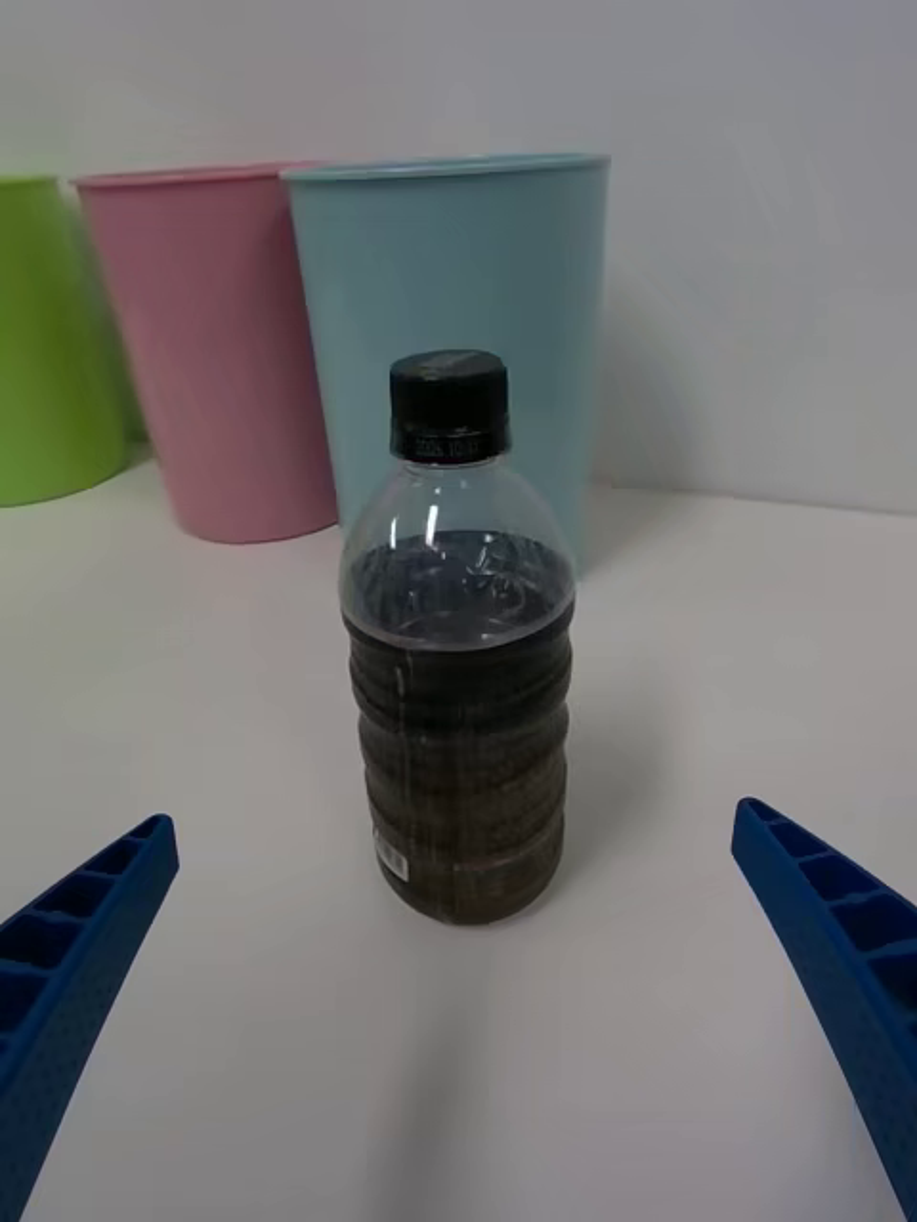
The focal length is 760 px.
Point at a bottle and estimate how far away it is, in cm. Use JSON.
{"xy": [461, 650], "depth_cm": 19.6}
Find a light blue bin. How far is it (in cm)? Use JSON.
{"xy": [461, 323], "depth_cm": 34.1}
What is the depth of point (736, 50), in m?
0.414
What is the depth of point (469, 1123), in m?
0.207
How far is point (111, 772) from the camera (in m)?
0.331
